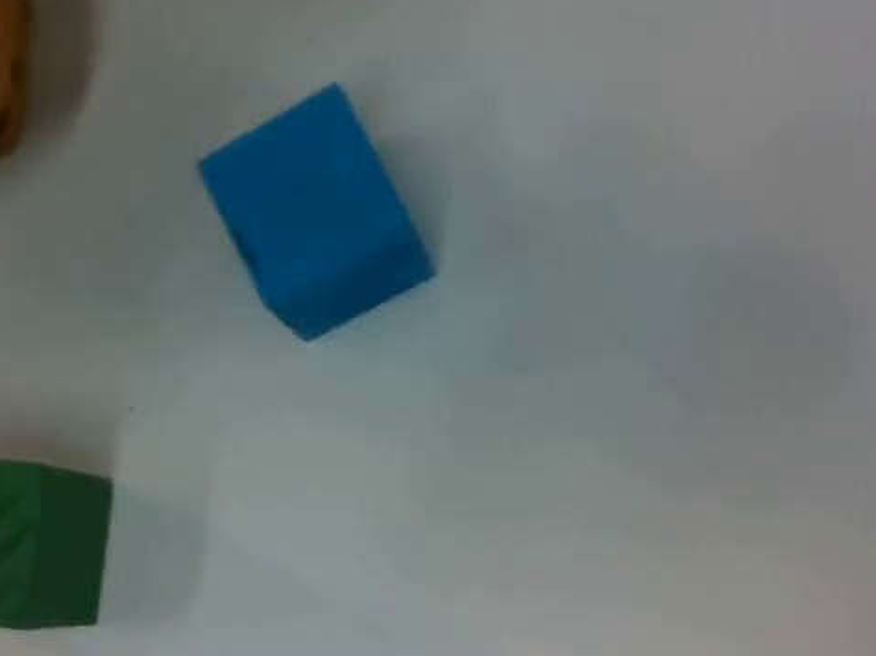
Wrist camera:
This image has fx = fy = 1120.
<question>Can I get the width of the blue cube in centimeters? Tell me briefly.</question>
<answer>Probably around 4.8 centimeters.</answer>
